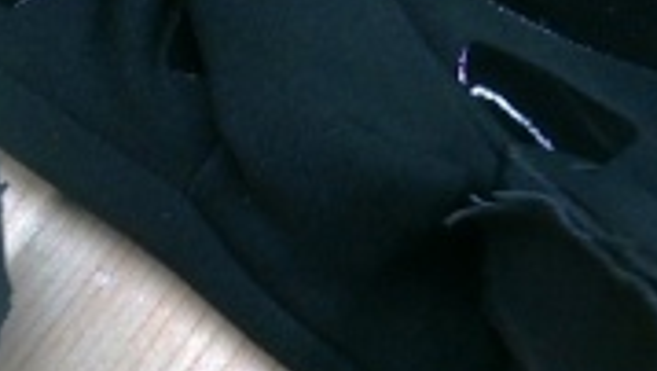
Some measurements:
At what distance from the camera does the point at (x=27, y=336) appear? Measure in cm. About 10.2cm
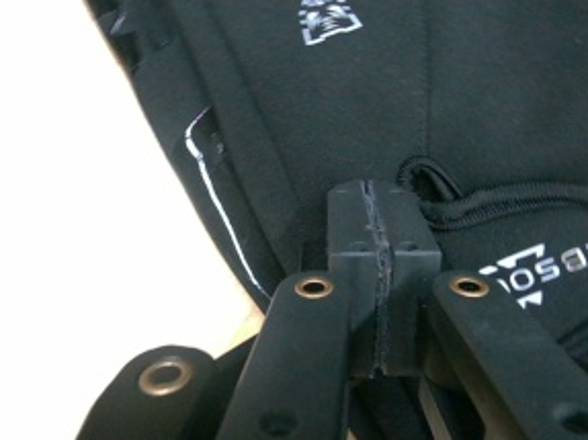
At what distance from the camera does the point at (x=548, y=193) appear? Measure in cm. About 12.2cm
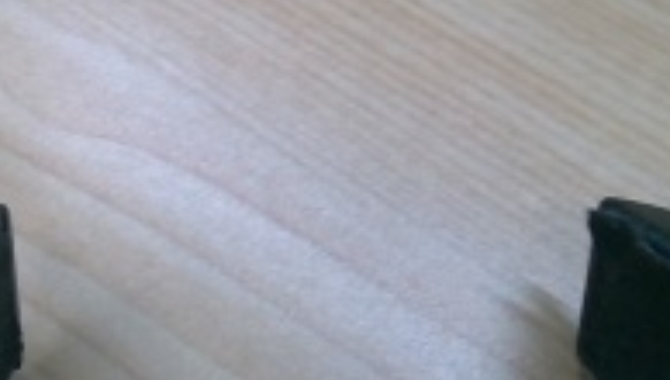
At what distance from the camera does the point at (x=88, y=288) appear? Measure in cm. About 10.7cm
